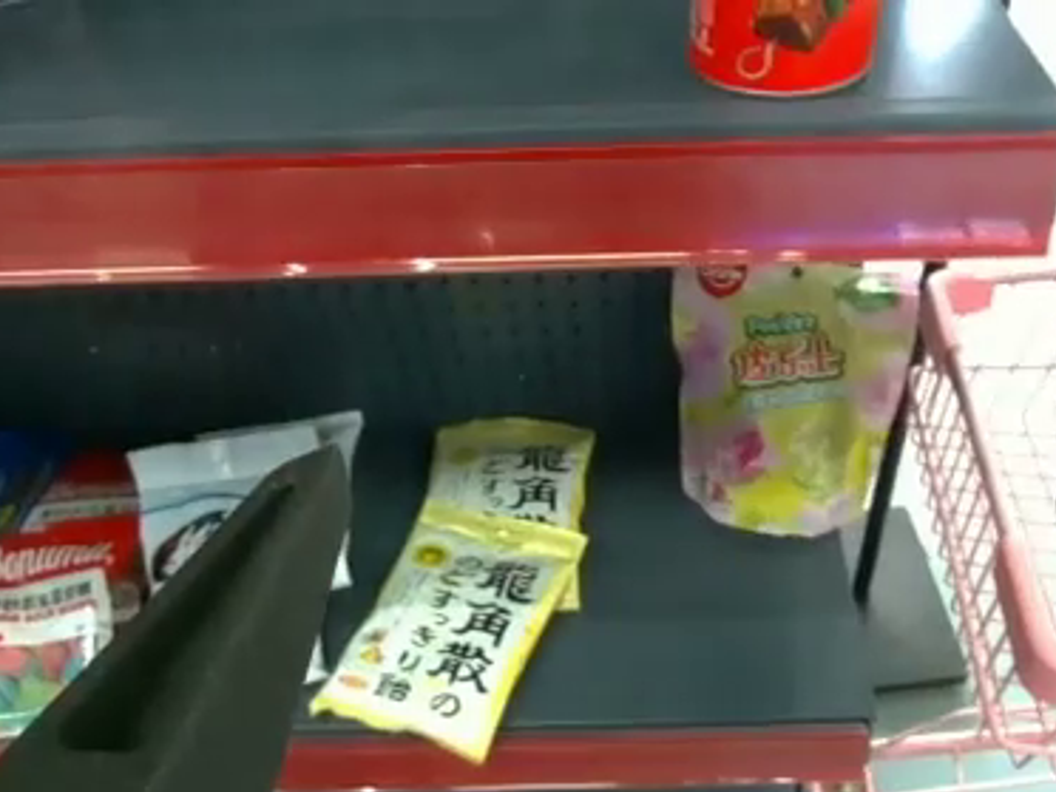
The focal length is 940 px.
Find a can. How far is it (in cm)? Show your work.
Location: (776, 46)
Opposite edges: (691, 48), (872, 48)
Size in the image = 872 − 691 = 181 px
Real size ≈ 6.1 cm
Depth = focal length × real size / size in the image = 940 × 6.1 / 181 = 31.7 cm
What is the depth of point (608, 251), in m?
0.33
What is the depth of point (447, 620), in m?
0.66
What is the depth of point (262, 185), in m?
0.32
